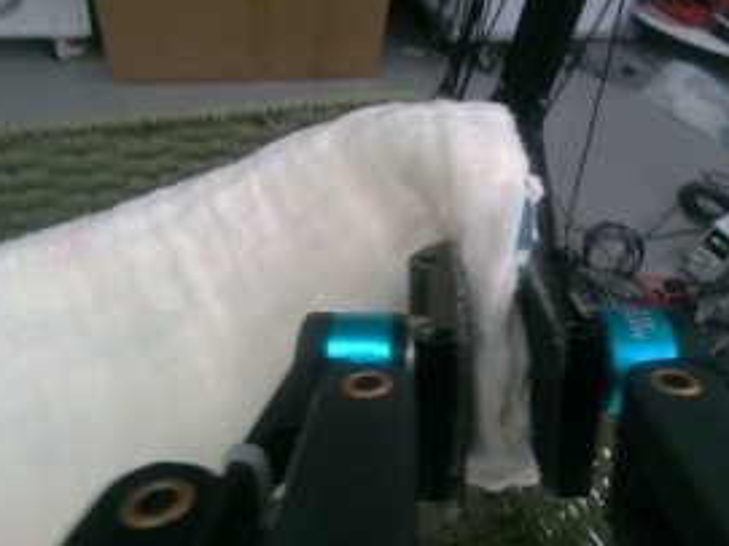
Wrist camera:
Does this frame include the towel?
Yes.
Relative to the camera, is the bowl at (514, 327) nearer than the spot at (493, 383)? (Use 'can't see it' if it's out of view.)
can't see it
